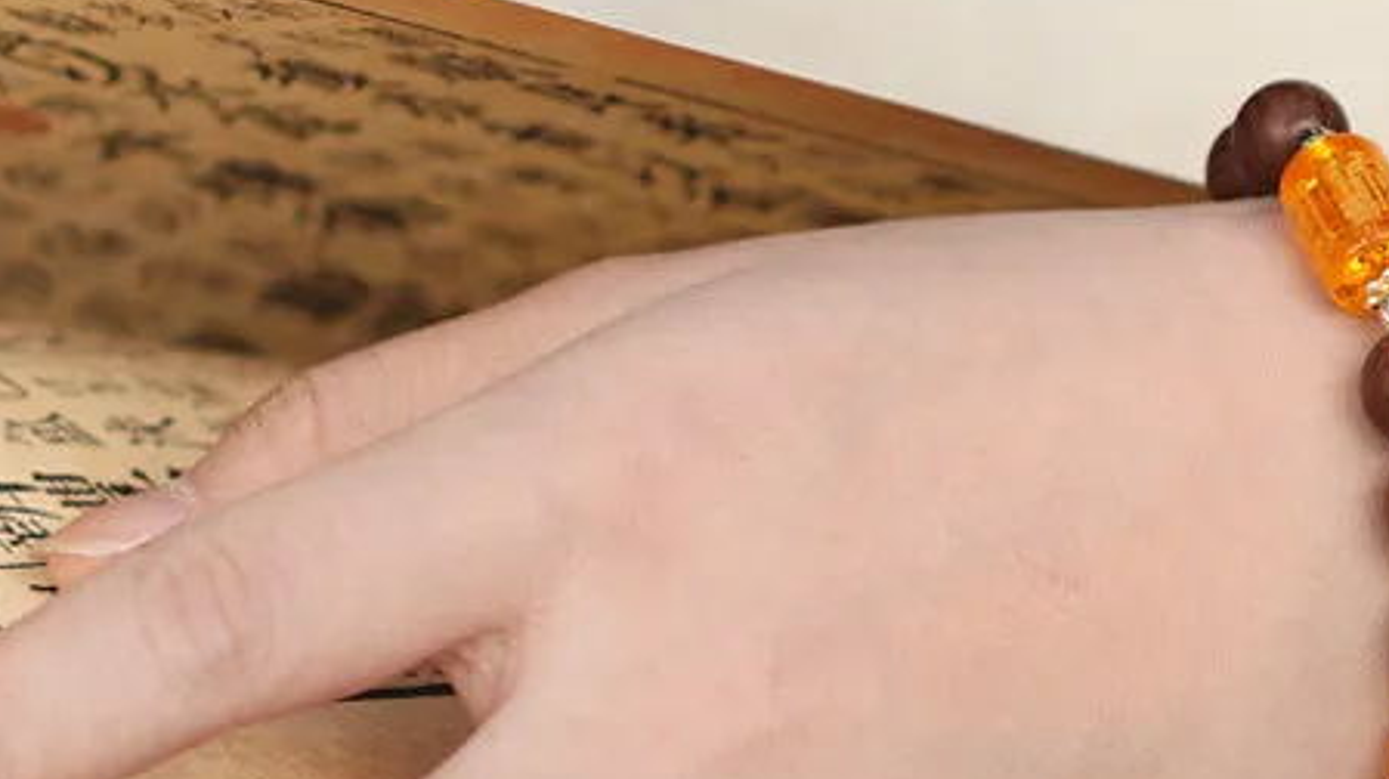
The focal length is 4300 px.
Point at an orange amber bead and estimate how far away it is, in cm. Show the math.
Pixel: (1353, 217)
Endpoints: (1313, 137), (1381, 276)
Span in the image = √((1381 - 1313)² + (276 - 137)²) = 155 px
True span ≈ 1.2 cm
Distance = focal length × true span / span in the image = 4300 × 1.2 / 155 = 33.3 cm
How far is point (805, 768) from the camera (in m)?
0.309
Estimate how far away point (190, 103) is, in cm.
35.5
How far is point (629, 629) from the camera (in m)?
0.303
